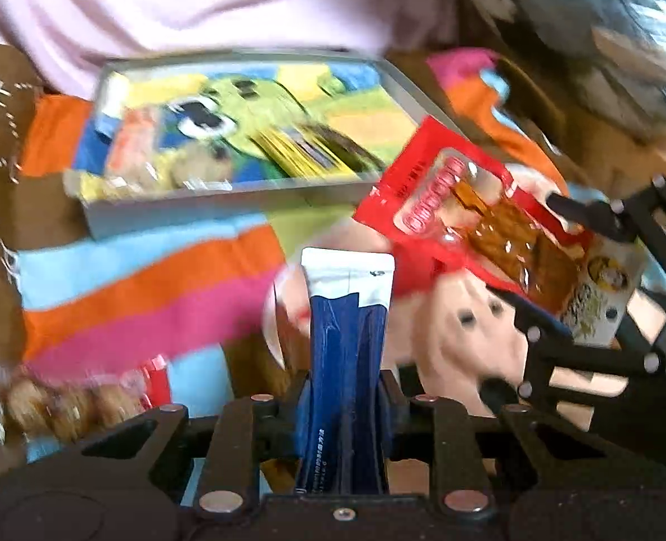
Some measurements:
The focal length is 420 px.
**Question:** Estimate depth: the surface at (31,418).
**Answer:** about 16.7cm

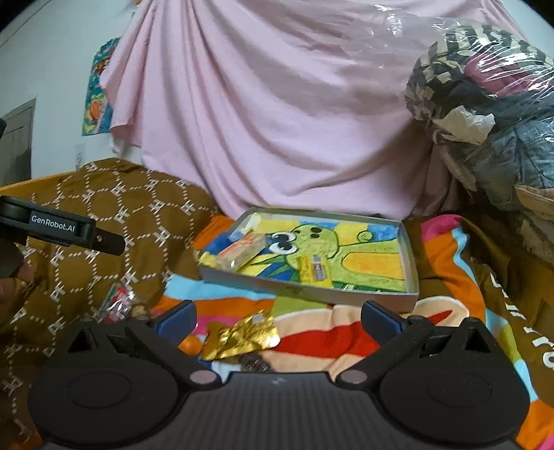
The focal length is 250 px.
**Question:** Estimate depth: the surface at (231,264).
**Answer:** about 39.1cm

